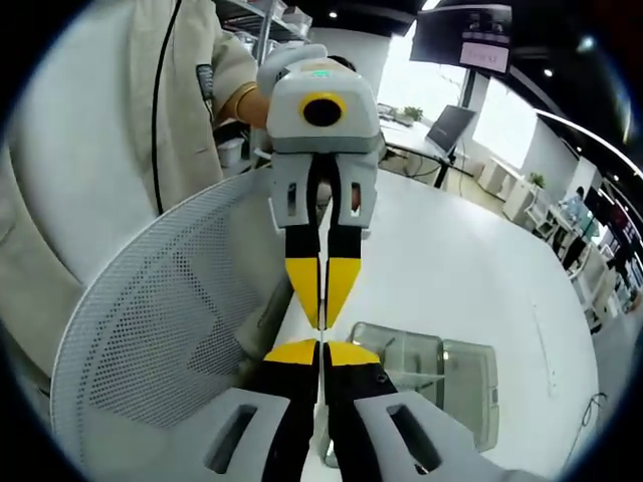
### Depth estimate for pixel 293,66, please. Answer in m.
The depth is 0.099 metres.

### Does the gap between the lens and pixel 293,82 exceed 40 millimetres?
yes

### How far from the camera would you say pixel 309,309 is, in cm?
It's 12.7 centimetres away.

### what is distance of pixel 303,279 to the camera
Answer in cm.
I'd say 13.0 centimetres.

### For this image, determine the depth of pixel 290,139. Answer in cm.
13.0 centimetres from the camera.

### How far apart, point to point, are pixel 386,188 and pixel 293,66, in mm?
Approximately 538 millimetres.

